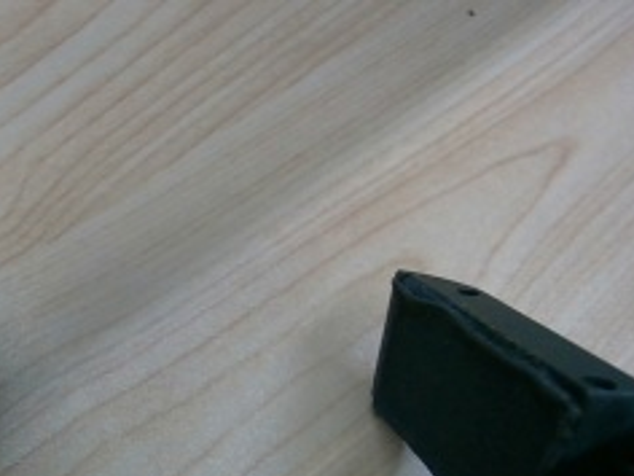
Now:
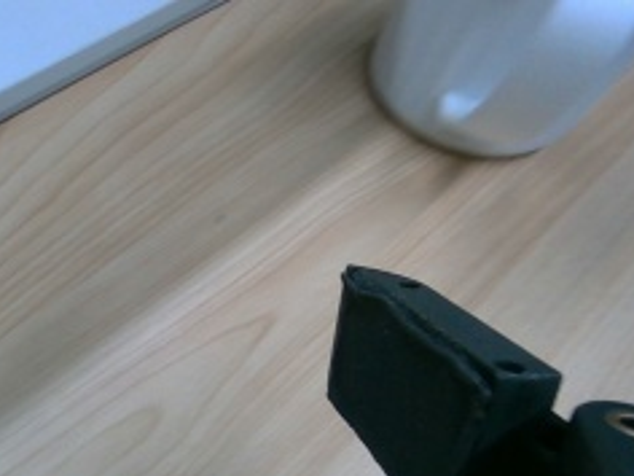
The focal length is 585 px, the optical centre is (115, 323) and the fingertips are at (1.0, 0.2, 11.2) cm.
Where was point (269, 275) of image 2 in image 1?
[557, 88]
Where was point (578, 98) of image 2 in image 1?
out of view
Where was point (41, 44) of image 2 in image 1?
out of view
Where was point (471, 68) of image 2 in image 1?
out of view
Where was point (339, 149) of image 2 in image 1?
out of view
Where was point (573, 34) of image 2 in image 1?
out of view
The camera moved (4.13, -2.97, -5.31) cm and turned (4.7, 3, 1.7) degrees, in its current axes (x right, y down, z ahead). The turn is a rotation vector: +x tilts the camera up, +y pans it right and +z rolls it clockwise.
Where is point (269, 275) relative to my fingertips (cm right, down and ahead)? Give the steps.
Match in image 1: (557, 88)
Lens distortion: small
Without the rotation = (557, 88) rotated by (-4.7, -3, -1.7) degrees = (493, 138)
Shift in x = 493 - 269 = 224 px
Pixels from centre = 493 - 115 = 378 px
Depth = (focal length * move right - pixels from centre * move ahead) / shift = (585 * 4.13 - 378 * (-5.31)) / 224 = (2416.05 - (-2007.18)) / 224 = 4423.23 / 224 = 19.7 cm
Right of the camera = (x - centre x) * depth / focal length = (269 - 115) * 19.7 / 585 = 5.2 cm
Down from the camera = (y - centre y) * depth / focal length = (275 - 323) * 19.7 / 585 = -1.6 cm
Offset = (right, down, depth) - fingertips = (5.2, -1.6, 19.7) - (1.0, 0.2, 11.2) = (4.2, -1.8, 8.5) cm
Is that point where the fingertips would close? no
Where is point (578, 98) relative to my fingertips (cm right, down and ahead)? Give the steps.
Match in image 1: out of view, so can't triangulate
Estimated depth: about 19.7 cm
Right of the camera: about 15.8 cm
Down from the camera: about -7.7 cm
Offset = (right, down, depth) - fingertips = (15.8, -7.7, 19.7) - (1.0, 0.2, 11.2) = (14.8, -7.9, 8.5) cm
Is that point where the fingertips would close? no
